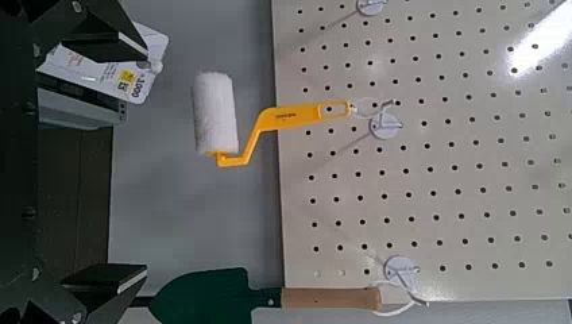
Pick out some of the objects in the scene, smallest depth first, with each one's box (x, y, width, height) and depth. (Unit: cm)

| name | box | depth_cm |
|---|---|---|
| white product package | [38, 22, 131, 82] | 22.3 |
| yellow paint roller | [193, 73, 159, 94] | 27.7 |
| white pegboard | [273, 0, 299, 301] | 34.5 |
| white hook | [370, 100, 33, 39] | 36.4 |

